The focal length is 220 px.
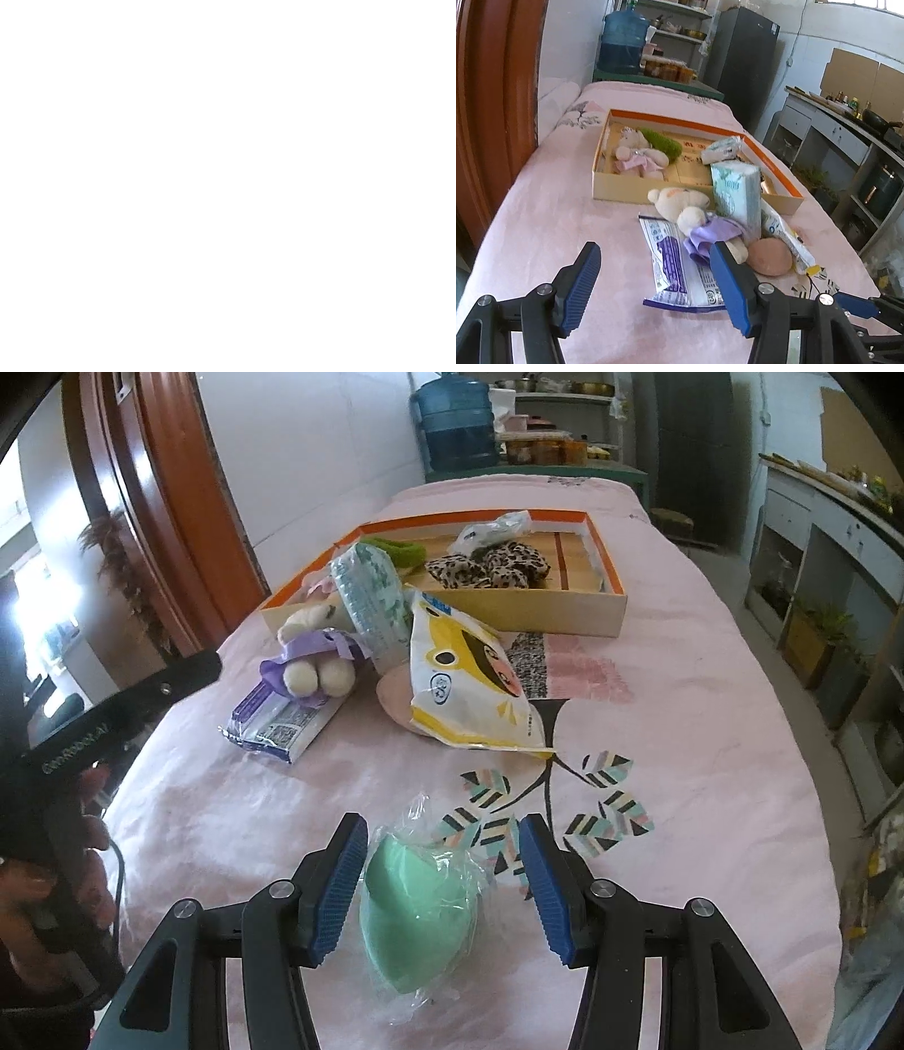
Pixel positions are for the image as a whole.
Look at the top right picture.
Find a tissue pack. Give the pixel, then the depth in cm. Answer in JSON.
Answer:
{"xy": [736, 192], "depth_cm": 19.0}

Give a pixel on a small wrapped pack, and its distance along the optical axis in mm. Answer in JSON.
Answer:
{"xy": [722, 150], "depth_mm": 320}

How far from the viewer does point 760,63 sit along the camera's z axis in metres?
2.12

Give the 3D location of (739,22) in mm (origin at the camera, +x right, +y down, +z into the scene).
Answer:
(671, -1656, 1783)

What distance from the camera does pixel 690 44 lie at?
2.22 m

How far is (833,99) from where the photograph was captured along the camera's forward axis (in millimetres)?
1504

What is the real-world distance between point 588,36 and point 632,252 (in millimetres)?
774

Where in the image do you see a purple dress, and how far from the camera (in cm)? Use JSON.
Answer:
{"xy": [712, 235], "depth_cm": 16.4}

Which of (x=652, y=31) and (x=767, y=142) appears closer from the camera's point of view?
(x=652, y=31)

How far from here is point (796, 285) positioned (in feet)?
0.65

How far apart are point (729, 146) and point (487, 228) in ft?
1.33

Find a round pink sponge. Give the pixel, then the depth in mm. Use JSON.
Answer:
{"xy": [770, 257], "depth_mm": 190}

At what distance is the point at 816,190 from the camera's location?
4.184 ft

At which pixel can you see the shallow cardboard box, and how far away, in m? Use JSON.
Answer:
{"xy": [620, 189], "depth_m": 0.222}

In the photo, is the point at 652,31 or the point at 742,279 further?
the point at 652,31

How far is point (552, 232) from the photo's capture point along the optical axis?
0.552 ft

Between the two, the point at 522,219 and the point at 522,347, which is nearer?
the point at 522,347

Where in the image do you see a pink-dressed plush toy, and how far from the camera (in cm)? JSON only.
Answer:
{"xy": [638, 153], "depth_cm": 26.6}

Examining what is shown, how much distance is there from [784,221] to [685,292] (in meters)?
0.12

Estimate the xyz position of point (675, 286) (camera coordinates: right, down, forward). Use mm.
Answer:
(-2, 72, 139)

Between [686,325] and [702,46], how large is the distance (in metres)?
2.47

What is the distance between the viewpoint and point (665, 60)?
3.876 feet

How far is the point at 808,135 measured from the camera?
1345mm
